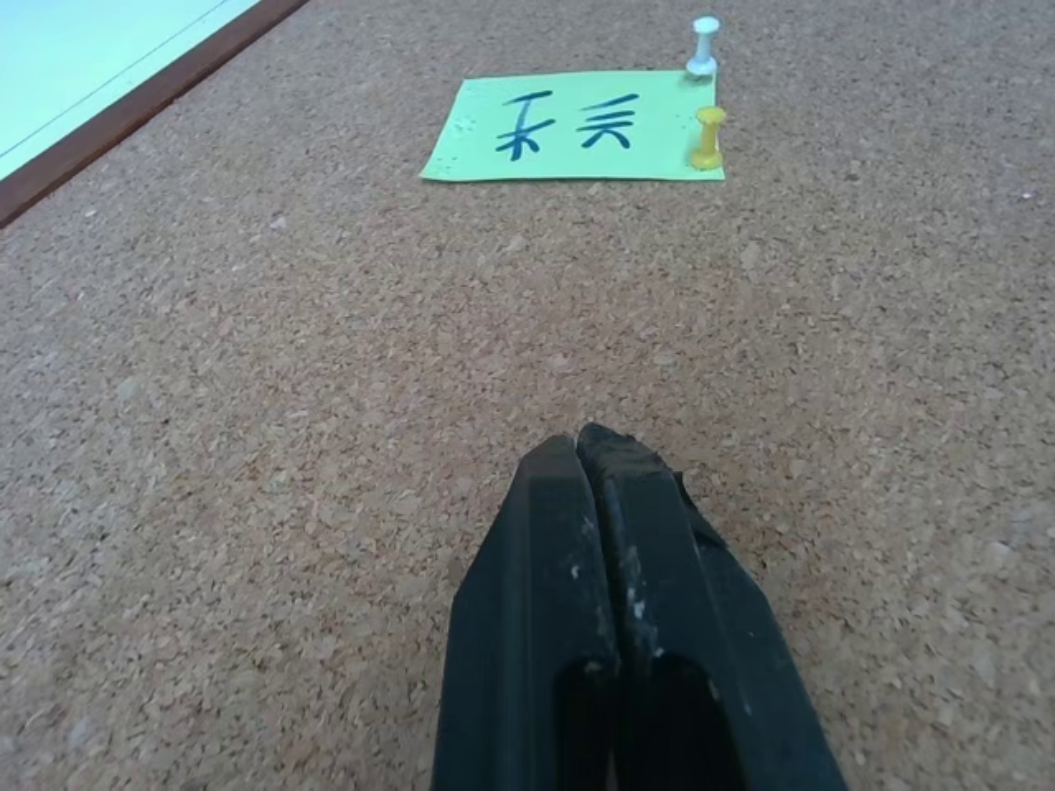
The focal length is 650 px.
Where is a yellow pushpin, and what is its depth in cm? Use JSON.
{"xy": [704, 157], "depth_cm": 15.1}
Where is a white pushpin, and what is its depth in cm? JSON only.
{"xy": [701, 65], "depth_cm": 17.0}
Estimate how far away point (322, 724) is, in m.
0.088
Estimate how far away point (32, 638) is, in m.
0.100
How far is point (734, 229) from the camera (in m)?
0.137
